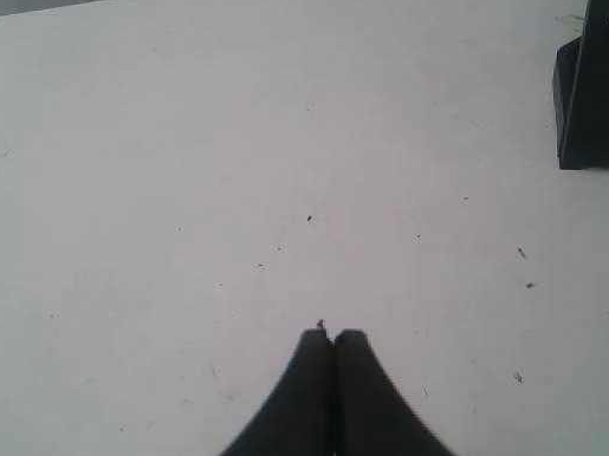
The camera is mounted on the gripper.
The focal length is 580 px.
From the lens, pixel <131, 49> is about 60.2 centimetres away.
Along the camera's viewing axis, pixel <505, 422> is 24.4 centimetres out.
In the real scene, pixel <131, 49> and pixel <187, 442> are separated by 45.6 centimetres, point to point.
In camera coordinates, pixel <332, 384> has a depth of 9.3 centimetres.
Relative to the camera, pixel <488, 208> sits at a depth of 34.2 centimetres.
Looking through the camera, pixel <187, 442> is about 26.3 centimetres away.
